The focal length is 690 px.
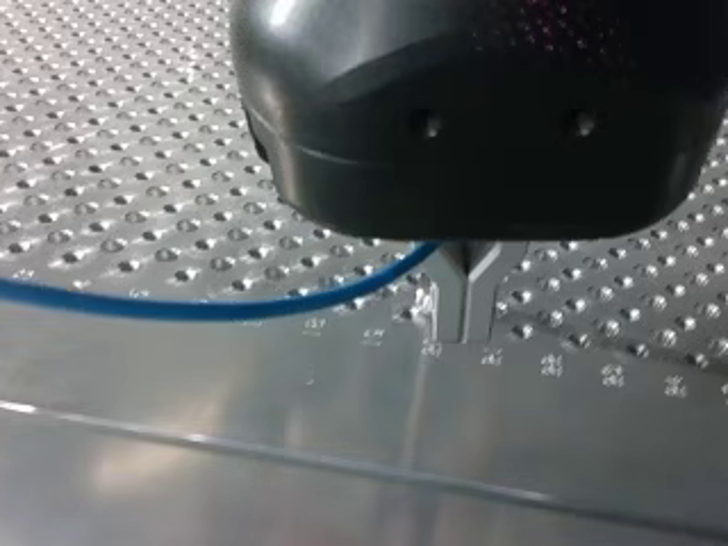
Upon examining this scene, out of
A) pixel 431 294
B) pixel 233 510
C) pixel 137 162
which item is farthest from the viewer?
pixel 137 162

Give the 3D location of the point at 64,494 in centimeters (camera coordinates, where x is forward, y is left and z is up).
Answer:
(17.5, 7.4, -5.5)

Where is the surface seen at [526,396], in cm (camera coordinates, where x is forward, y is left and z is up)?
(21.2, -5.1, -3.9)

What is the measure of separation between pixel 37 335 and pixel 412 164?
0.173m

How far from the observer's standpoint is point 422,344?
0.228 meters

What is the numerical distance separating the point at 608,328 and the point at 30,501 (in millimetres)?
185

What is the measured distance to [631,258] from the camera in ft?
0.910

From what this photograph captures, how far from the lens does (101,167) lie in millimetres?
303

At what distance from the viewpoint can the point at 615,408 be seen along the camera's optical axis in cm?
21.0

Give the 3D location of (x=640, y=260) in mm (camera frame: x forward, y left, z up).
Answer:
(277, -113, 5)

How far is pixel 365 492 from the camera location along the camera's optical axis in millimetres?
180

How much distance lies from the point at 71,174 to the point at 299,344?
14.0 cm

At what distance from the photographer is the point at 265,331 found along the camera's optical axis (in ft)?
0.746

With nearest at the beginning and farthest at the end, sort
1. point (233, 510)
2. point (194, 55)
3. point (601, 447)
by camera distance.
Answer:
point (233, 510) < point (601, 447) < point (194, 55)

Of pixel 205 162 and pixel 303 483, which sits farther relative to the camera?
pixel 205 162

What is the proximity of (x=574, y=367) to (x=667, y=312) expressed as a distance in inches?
2.11

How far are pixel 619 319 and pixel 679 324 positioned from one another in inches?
0.89

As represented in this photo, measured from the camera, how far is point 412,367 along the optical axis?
0.219m

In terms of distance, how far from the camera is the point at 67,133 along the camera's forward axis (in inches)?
12.78

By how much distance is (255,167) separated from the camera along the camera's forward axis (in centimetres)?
31.4

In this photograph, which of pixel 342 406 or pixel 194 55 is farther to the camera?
pixel 194 55

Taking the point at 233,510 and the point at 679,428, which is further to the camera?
the point at 679,428

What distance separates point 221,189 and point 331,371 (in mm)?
114
